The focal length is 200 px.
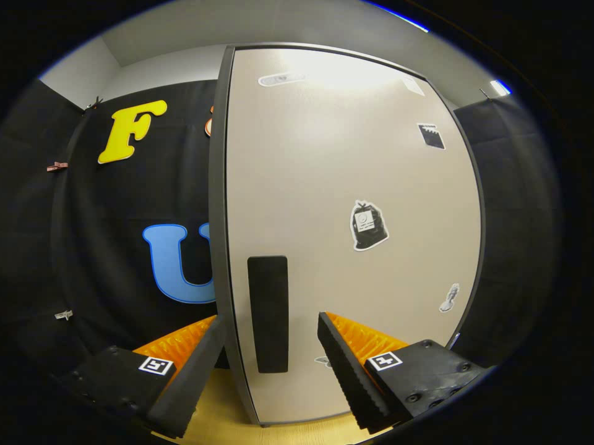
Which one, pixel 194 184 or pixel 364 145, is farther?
pixel 194 184

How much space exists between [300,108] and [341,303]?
23.6 cm

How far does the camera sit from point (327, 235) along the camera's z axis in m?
0.18

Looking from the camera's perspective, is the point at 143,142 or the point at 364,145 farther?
the point at 143,142

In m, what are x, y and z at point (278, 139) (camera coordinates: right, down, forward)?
(-0.015, -0.093, 0.182)

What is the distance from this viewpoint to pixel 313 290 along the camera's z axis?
18.2 centimetres

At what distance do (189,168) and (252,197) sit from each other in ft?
1.68

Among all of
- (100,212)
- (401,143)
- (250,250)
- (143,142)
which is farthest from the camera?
(143,142)

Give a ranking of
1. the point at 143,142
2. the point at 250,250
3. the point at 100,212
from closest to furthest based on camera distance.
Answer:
the point at 250,250, the point at 100,212, the point at 143,142

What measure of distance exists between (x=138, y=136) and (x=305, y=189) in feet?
2.35

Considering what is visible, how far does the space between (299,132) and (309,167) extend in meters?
0.04

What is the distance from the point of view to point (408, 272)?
0.650 ft

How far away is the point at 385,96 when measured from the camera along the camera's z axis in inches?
8.07

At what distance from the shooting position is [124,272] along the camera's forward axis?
1.489 feet

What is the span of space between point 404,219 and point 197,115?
735 millimetres

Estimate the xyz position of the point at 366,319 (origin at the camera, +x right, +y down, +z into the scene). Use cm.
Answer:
(8.0, 12.0, 19.0)

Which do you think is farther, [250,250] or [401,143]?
[401,143]

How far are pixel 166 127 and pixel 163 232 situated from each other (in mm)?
432

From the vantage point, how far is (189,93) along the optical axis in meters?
0.56

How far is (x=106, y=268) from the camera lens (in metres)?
0.42

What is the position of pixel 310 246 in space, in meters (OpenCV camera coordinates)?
(0.013, 0.025, 0.183)

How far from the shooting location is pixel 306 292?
180mm

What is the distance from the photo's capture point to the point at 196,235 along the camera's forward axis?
1.809 feet
